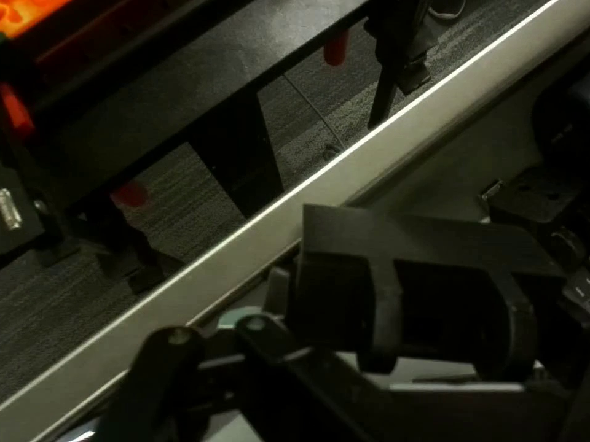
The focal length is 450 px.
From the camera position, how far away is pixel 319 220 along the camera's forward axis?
142 millimetres

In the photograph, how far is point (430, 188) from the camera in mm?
233

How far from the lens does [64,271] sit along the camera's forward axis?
1.104 metres

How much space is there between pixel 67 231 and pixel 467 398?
0.187 metres

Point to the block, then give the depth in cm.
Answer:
(413,236), 13.6 cm

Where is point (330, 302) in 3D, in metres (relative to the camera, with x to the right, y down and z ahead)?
(0.010, 0.023, 0.128)

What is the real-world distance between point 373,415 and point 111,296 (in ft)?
3.630

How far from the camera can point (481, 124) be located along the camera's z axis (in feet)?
0.775

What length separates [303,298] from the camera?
0.420 feet

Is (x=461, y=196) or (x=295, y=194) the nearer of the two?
(x=295, y=194)

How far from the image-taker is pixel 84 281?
1095 mm

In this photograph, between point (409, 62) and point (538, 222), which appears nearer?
point (538, 222)

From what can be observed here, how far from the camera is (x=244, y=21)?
252mm

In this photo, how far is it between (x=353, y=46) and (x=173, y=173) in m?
0.555

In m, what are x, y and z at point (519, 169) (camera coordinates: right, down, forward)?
(0.118, -0.027, 0.231)

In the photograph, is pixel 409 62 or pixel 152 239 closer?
pixel 409 62

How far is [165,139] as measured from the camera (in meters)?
0.242

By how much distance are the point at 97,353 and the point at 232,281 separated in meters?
0.051
